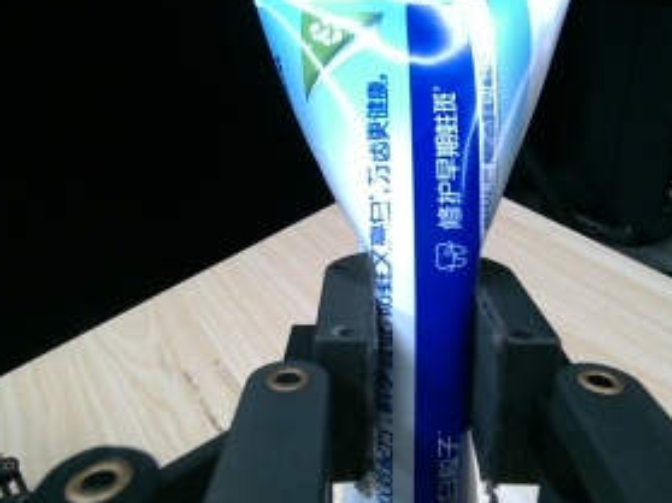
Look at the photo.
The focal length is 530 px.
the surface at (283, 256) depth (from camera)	51.1 centimeters
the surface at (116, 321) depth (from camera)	48.4 centimeters
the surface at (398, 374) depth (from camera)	8.7 centimeters
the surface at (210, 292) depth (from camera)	48.9 centimeters
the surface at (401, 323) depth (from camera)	8.6 centimeters
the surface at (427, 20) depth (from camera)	8.2 centimeters
